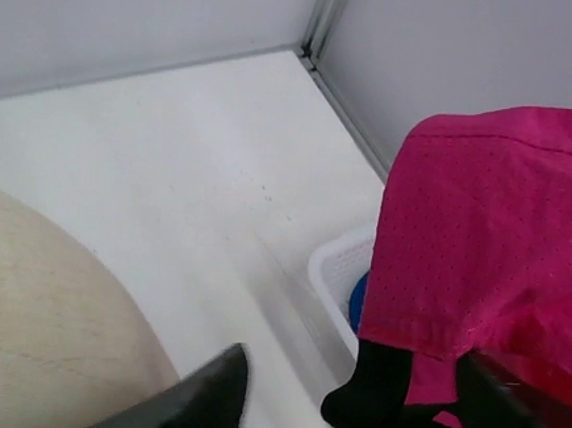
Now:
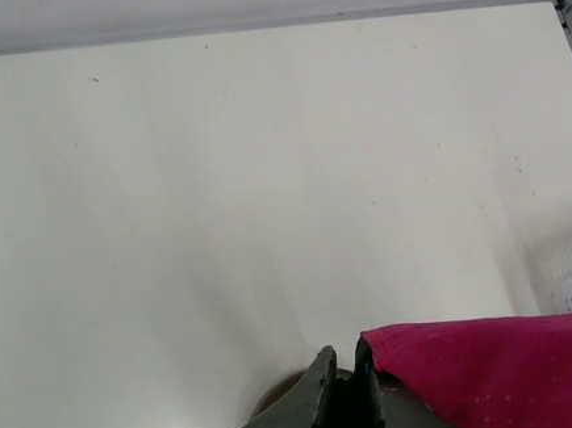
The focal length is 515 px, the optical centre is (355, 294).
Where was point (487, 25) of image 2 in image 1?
[222, 78]
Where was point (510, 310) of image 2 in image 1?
[271, 334]
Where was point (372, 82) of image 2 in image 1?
[92, 140]
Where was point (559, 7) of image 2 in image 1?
[306, 55]
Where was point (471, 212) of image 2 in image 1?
[215, 244]
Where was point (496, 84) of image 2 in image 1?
[236, 126]
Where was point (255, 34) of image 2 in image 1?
out of view
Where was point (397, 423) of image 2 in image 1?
on the gripper
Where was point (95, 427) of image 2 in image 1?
out of view
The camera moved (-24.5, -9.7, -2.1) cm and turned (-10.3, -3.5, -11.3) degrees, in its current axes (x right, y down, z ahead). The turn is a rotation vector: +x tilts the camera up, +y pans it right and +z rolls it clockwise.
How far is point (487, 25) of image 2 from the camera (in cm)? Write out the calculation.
Match in image 1: (222, 78)
Lens distortion: small
Without the rotation = (222, 78) rotated by (10.3, 3.5, 11.3) degrees = (301, -59)
Parallax in x = 301 - 487 = -186 px
Pixels from centre = 301 - 355 = -54 px
Depth = (focal length * move right - pixels from centre * move ahead) / parallax = (515 * (-24.5) - (-54) * (-2.1)) / (-186) = (-12617.5 - 113.4) / (-186) = -12730.9 / (-186) = 68.4 cm
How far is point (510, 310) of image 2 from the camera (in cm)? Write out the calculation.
Match in image 1: (271, 334)
Lens distortion: small
Without the rotation = (271, 334) rotated by (10.3, 3.5, 11.3) degrees = (306, 228)
Parallax in x = 306 - 510 = -204 px
Pixels from centre = 306 - 355 = -49 px
Depth = (focal length * move right - pixels from centre * move ahead) / parallax = (515 * (-24.5) - (-49) * (-2.1)) / (-204) = (-12617.5 - 102.9) / (-204) = -12720.4 / (-204) = 62.4 cm
